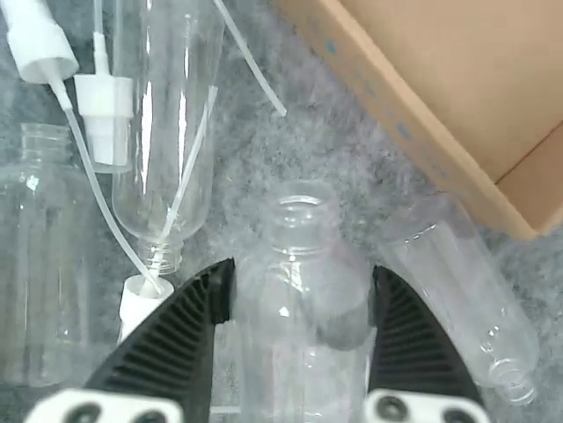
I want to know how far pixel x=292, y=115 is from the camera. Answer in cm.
Roughly 19.8 centimetres from the viewpoint.

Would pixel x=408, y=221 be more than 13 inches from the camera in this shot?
No.

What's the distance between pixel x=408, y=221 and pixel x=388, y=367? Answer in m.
About 0.127 metres.

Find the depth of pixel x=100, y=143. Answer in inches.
Around 7.1 inches.

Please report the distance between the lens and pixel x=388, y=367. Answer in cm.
Estimated at 9.0 centimetres.

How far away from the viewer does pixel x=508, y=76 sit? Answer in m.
Roughly 0.200 metres from the viewpoint.

